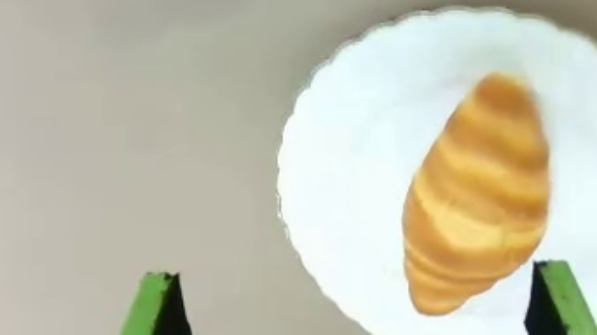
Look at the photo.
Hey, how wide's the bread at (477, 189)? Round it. 0.07 meters
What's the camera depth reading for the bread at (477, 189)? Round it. 0.27 meters
